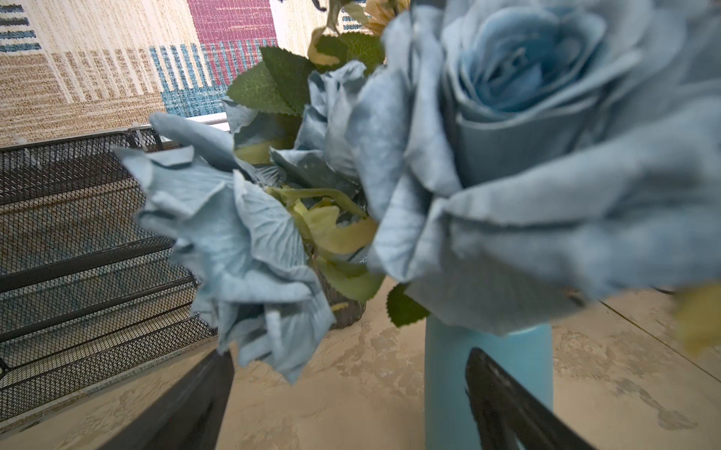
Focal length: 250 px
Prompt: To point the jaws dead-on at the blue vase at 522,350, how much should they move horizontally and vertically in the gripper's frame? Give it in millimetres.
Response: right by 96 mm, then down by 37 mm

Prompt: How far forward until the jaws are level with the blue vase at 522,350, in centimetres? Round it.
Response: 3 cm

